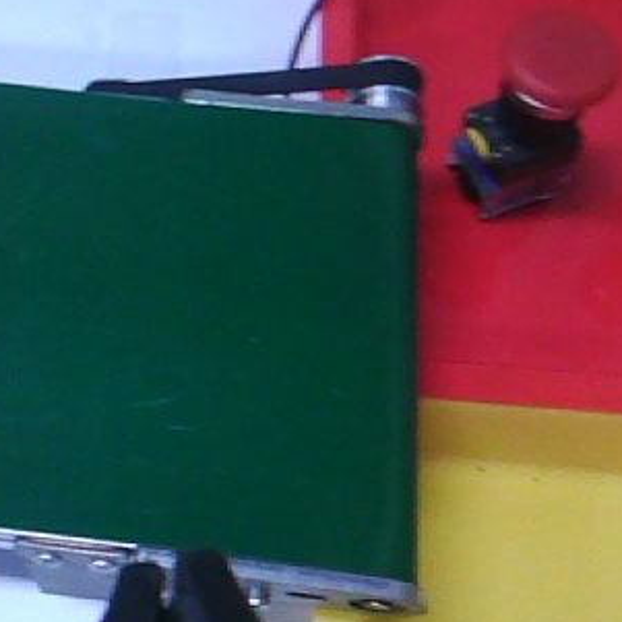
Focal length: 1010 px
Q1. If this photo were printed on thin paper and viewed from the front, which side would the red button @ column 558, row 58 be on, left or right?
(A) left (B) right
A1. B

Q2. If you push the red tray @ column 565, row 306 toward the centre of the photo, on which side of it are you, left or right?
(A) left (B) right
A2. B

